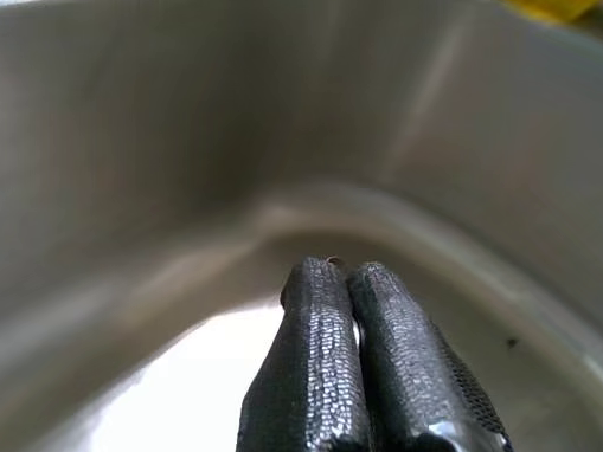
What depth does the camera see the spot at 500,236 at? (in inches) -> 15.0 inches.
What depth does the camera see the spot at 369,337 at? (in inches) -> 2.9 inches.
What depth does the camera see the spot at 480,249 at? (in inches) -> 15.5 inches.
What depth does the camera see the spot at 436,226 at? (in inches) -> 15.9 inches.
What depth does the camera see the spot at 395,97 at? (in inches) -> 13.8 inches.
